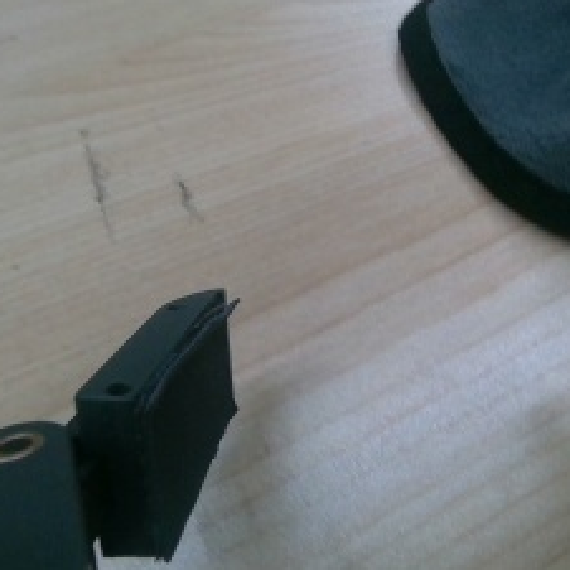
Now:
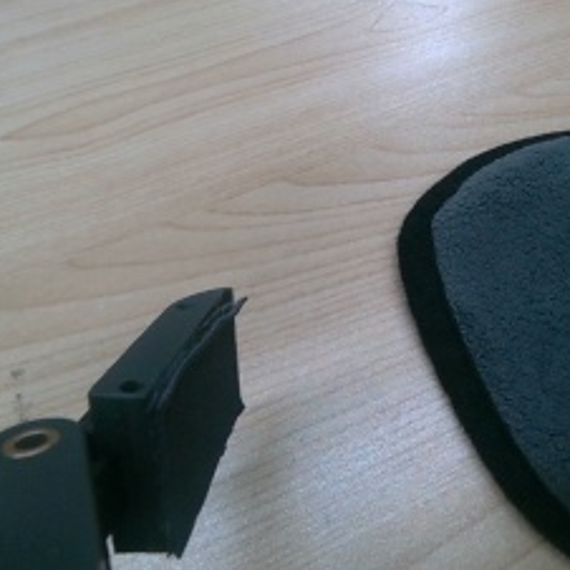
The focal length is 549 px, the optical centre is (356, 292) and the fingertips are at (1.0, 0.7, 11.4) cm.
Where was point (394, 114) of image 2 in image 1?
out of view
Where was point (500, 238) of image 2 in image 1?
[487, 18]
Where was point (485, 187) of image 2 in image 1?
out of view
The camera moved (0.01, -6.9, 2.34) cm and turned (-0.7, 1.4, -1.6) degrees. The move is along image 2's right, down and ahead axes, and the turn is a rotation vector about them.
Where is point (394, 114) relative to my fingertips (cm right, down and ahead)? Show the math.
Match in image 1: out of view, so can't triangulate
Depth ≈ 17.5 cm
Right of the camera = (x - centre x) · depth / focal length = (394 - 356) · 17.5 / 549 = 1.2 cm
Down from the camera = (y - centre y) · depth / focal length = (114 - 292) · 17.5 / 549 = -5.7 cm
Offset = (right, down, depth) - fingertips = (1.2, -5.7, 17.5) - (1.0, 0.7, 11.4) = (0.2, -6.4, 6.1) cm
If I closed now, would that point be between the fingertips? no
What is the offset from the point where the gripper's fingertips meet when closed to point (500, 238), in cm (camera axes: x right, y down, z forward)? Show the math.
Match in image 1: (487, 18)
Lens distortion: small
Corrected for the turn = (487, 18) rotated by (0.7, -1.4, 1.6) degrees = (481, 15)
Disparity in y = 15 - 238 = -223 px
Pixels from centre = 15 - 292 = -277 px
Depth = (focal length · move down - pixels from centre · move ahead) / disparity = (549 · (-6.9) - (-277) · 2.34) / (-223) = (-3788.1 - (-648.18)) / (-223) = -3139.92 / (-223) = 14.1 cm
Right of the camera = (x - centre x) · depth / focal length = (500 - 356) · 14.1 / 549 = 3.7 cm
Down from the camera = (y - centre y) · depth / focal length = (238 - 292) · 14.1 / 549 = -1.4 cm
Offset = (right, down, depth) - fingertips = (3.7, -1.4, 14.1) - (1.0, 0.7, 11.4) = (2.7, -2.1, 2.7) cm
If I closed now, would that point be between the fingertips? no
